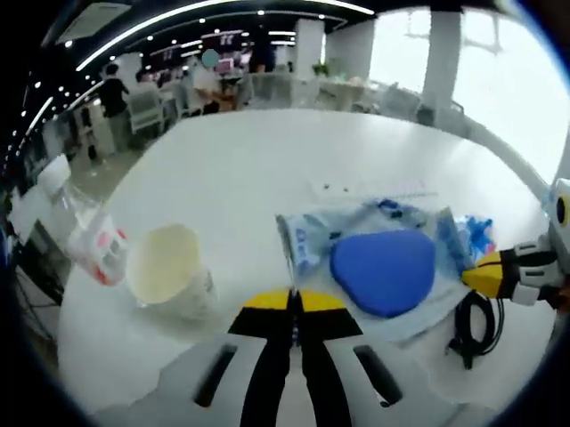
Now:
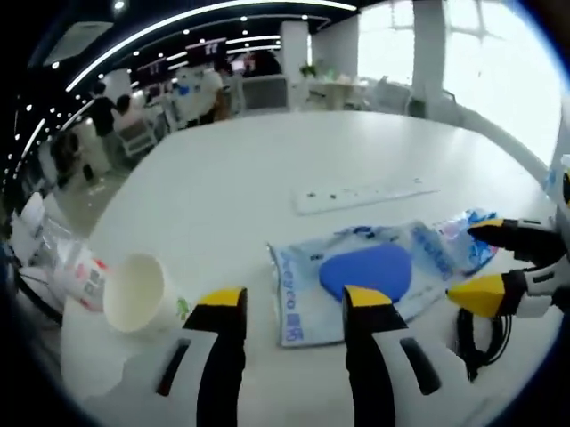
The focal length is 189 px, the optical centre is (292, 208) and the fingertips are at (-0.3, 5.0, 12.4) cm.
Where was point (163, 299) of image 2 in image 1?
[195, 271]
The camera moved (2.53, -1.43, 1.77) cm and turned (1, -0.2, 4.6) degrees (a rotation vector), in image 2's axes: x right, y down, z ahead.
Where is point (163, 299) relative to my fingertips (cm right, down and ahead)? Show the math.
In image 1: (195, 271)
Lens distortion: too large to triangulate
Depth by eye ≈ 9.8 cm
Right of the camera ≈ -9.0 cm
Down from the camera ≈ 6.4 cm
Offset = (right, down, depth) - fingertips = (-9.0, 6.4, 9.8) - (-0.3, 5.0, 12.4) = (-8.7, 1.4, -2.6) cm
Would closing now pinch that exact spot? no
